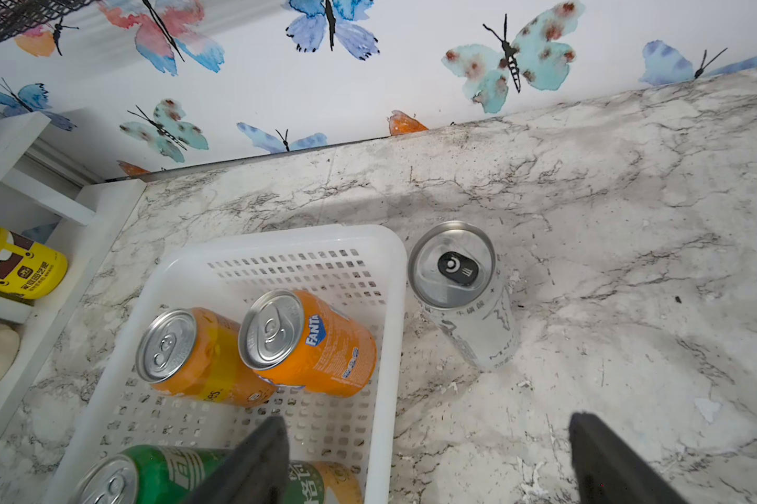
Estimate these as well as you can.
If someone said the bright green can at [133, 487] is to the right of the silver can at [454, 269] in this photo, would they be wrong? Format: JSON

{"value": "yes"}

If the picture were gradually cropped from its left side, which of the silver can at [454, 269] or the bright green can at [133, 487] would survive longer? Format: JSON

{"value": "the silver can"}

